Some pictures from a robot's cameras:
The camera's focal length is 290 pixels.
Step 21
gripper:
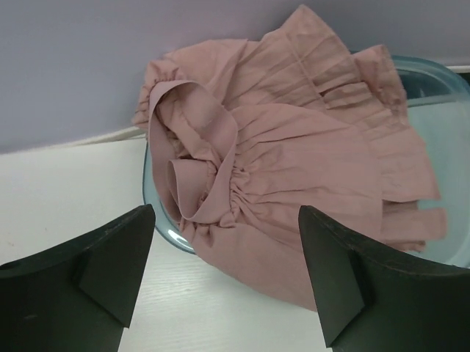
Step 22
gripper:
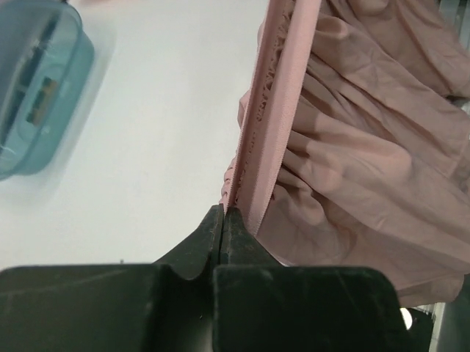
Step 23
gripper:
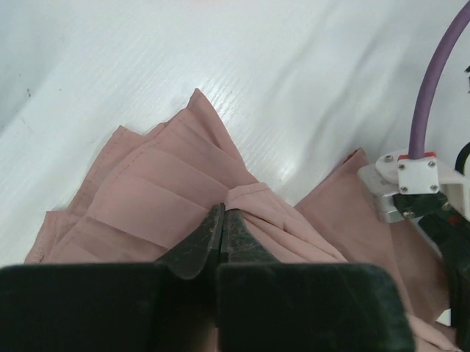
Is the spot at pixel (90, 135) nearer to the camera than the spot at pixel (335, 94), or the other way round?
The spot at pixel (90, 135).
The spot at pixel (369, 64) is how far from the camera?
Roughly 261mm.
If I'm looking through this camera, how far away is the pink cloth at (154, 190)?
Roughly 182mm.
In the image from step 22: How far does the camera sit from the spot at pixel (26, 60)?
Roughly 611mm.
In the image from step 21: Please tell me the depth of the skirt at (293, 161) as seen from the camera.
Roughly 331mm.
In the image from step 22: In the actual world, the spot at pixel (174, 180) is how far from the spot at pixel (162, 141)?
Roughly 71mm.
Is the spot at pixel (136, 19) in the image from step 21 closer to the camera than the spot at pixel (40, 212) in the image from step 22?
Yep.
